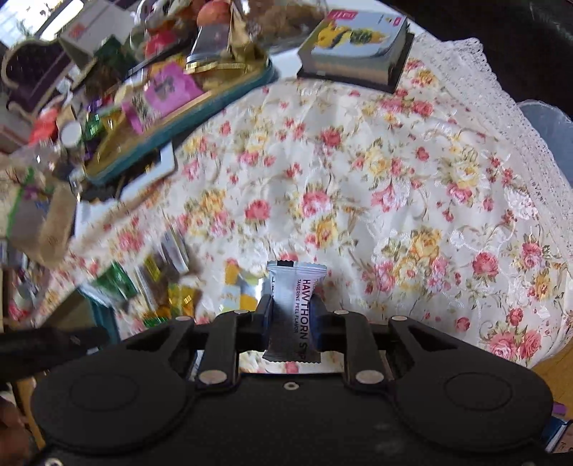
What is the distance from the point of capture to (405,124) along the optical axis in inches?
9.29

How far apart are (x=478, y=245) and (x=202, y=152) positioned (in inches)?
11.63

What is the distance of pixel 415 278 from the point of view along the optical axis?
0.197 metres

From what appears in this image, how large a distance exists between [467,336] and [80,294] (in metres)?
0.453

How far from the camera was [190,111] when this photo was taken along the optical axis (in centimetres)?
27.5

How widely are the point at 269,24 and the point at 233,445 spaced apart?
0.417 metres

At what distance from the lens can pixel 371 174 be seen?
0.766 feet

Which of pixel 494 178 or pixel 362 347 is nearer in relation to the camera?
pixel 362 347

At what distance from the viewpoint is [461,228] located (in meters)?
0.196

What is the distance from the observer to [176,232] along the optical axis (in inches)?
10.34

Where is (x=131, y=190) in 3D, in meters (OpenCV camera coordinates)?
(-0.207, -0.058, 0.295)

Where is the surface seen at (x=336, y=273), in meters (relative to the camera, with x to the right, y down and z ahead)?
(0.034, 0.030, 0.209)

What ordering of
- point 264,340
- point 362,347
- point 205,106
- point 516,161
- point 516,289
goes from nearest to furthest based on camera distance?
point 362,347, point 264,340, point 516,289, point 516,161, point 205,106

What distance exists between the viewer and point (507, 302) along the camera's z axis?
0.166 m

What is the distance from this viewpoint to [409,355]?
0.211ft

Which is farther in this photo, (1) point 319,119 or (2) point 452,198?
(1) point 319,119

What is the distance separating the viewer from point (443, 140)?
22.1 cm

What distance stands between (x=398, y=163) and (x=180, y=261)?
0.223 metres

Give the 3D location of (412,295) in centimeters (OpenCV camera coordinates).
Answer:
(9.4, 4.7, 19.3)

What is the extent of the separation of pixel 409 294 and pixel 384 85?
0.224 metres

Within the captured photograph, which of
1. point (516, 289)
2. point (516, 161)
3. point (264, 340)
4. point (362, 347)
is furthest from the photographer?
point (516, 161)

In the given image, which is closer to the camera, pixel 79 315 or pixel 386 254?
pixel 386 254

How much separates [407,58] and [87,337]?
0.420 metres
